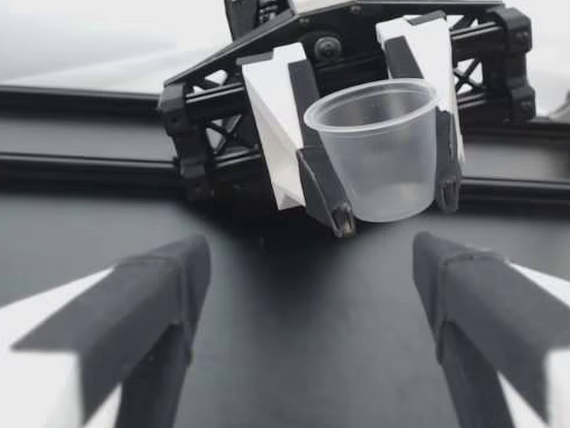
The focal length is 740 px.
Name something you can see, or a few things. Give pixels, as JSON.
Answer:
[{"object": "cup", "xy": [382, 148]}]

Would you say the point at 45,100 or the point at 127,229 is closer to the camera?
the point at 127,229

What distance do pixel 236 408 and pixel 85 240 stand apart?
209mm

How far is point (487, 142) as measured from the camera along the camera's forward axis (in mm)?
745

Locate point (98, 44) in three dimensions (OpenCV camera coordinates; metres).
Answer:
(-0.227, -0.207, 0.921)

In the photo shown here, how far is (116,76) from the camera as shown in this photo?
94.0cm

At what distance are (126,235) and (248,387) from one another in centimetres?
19.1

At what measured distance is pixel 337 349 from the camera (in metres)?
0.445

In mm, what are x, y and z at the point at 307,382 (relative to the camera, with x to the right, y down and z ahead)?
(13, 95, 419)

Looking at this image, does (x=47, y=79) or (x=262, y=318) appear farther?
(x=47, y=79)

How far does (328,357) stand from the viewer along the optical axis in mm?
438

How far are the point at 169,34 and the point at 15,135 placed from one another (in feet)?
0.915

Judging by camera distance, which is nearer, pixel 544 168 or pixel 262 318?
pixel 262 318

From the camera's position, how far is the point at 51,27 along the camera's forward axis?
90.6 cm

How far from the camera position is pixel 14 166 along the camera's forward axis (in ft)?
2.086

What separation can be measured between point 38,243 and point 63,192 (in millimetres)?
82

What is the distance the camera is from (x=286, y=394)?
1.344 ft

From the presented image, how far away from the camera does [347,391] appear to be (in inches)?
16.24
